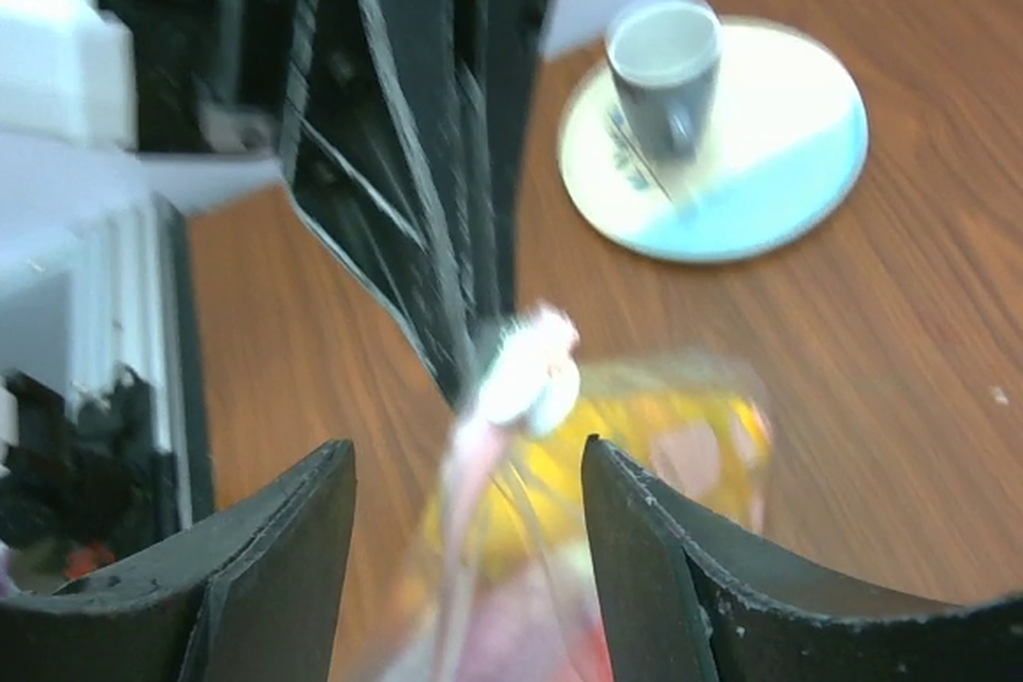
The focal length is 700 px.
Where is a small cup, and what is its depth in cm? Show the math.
Pixel: (664, 39)
Opposite edges: (613, 77), (715, 77)
Size in the image = 715 - 613 = 102 px
Actual size ~ 6.3 cm
Distance = focal length * actual size / size in the image = 700 * 6.3 / 102 = 43.2 cm
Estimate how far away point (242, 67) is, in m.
0.170
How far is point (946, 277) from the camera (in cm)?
42.0
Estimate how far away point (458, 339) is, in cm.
14.7
